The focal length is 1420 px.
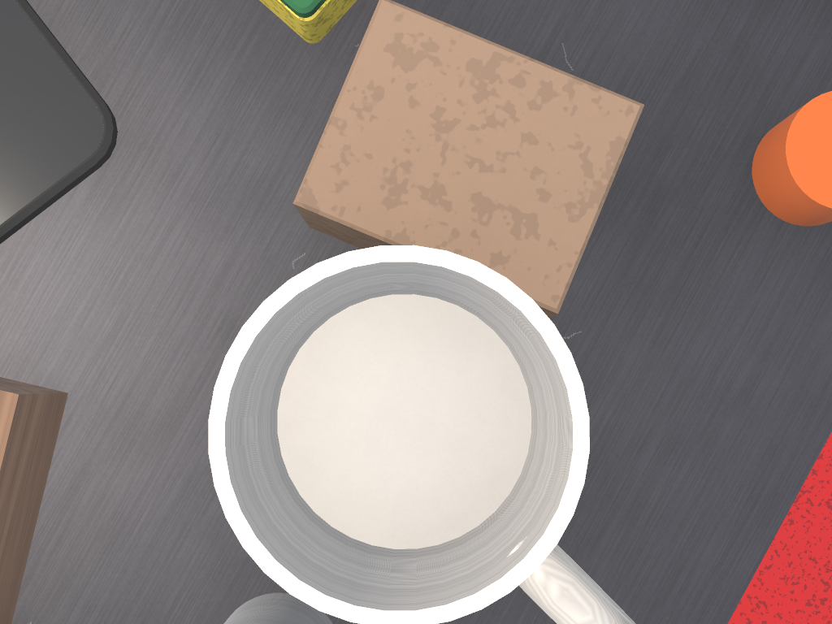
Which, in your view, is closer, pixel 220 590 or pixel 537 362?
pixel 537 362

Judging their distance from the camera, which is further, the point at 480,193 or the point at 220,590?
the point at 220,590

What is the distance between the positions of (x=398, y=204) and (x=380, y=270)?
3.5 cm

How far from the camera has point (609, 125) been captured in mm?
303

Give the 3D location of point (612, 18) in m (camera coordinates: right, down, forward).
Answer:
(0.049, -0.073, 0.353)

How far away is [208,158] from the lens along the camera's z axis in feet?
1.15

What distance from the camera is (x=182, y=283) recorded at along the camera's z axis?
350mm

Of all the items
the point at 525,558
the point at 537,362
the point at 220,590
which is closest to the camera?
the point at 525,558

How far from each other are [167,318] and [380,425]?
0.06 metres

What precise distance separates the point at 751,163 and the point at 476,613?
130mm

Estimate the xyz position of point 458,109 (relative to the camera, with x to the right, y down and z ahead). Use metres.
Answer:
(0.009, -0.043, 0.304)

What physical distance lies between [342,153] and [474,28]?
69 millimetres

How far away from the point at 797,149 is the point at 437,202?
8.4cm

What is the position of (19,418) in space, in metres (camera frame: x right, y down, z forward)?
(-0.087, 0.023, 0.311)

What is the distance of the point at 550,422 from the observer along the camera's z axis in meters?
0.29

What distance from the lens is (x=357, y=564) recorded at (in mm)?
302

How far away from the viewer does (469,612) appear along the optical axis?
0.25m

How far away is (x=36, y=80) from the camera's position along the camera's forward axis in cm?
34.4

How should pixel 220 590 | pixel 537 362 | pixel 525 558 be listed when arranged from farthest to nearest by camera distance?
1. pixel 220 590
2. pixel 537 362
3. pixel 525 558

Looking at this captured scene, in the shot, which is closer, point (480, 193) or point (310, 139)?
point (480, 193)

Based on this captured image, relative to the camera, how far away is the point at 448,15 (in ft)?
1.16

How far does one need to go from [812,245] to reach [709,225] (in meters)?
0.03

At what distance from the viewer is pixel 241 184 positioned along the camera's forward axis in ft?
1.15
